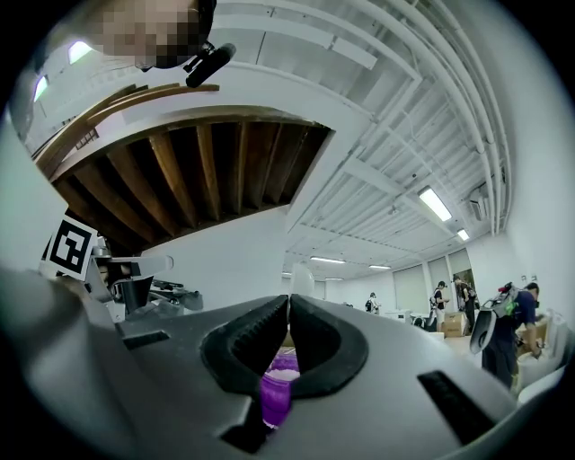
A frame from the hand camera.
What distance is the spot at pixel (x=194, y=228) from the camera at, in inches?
approx. 56.6 inches
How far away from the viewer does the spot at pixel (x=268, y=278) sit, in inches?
approx. 64.5 inches
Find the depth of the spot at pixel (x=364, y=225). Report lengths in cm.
approx. 267.3 centimeters
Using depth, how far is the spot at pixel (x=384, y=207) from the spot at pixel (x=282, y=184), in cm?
approx. 178.0 centimeters
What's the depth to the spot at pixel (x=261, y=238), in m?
approx. 1.782 meters
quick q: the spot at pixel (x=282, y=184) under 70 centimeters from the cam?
no
